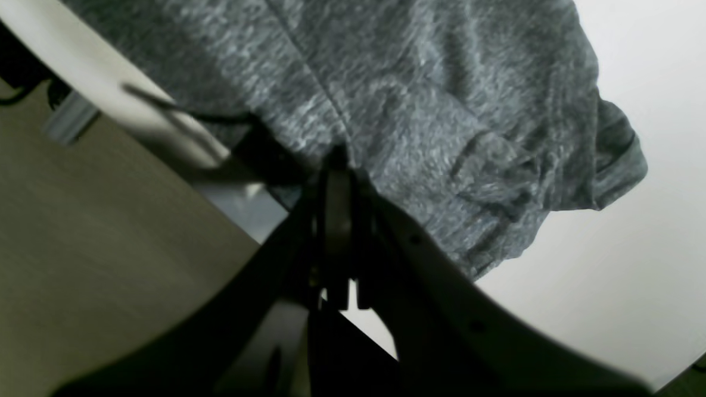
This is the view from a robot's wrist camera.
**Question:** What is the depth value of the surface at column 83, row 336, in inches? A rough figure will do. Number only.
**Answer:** 40

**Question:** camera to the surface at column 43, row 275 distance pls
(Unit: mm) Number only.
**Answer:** 898

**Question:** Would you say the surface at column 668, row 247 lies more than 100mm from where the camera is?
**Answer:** yes

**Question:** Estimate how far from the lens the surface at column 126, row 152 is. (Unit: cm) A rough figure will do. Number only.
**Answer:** 80

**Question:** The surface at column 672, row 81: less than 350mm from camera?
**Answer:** yes

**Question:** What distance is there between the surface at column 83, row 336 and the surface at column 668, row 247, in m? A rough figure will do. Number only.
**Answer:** 1.40

